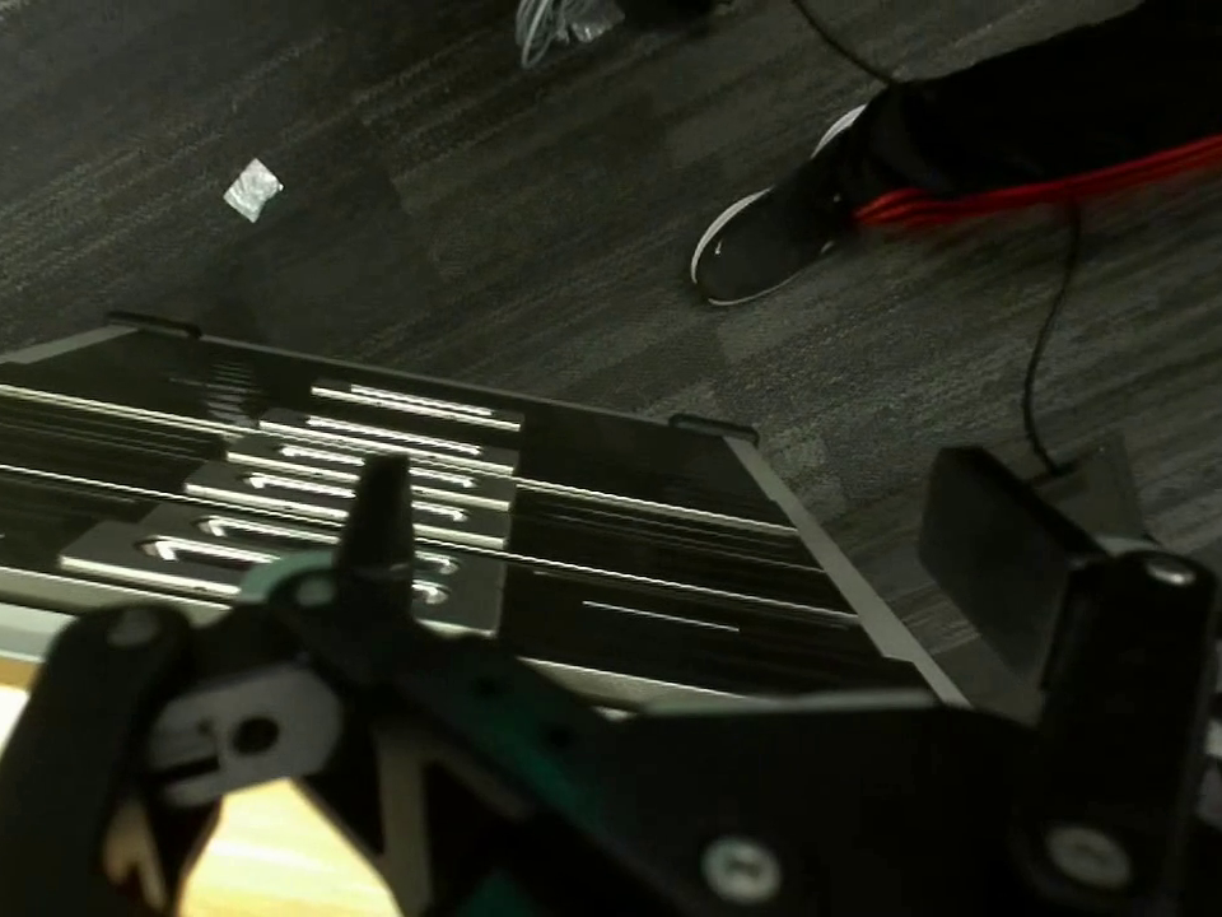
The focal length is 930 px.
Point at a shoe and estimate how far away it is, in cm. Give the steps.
Location: (780, 227)
Endpoints: (695, 283), (826, 202)
Size in pixels = √((826 - 695)² + (283 - 202)²) = 154 px
Physical size ≈ 18.8 cm
Distance from the camera = focal length × physical size / size in pixels = 930 × 18.8 / 154 = 113.5 cm
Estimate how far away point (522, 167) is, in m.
1.19
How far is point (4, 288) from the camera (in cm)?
123.9
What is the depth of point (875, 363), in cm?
123.9
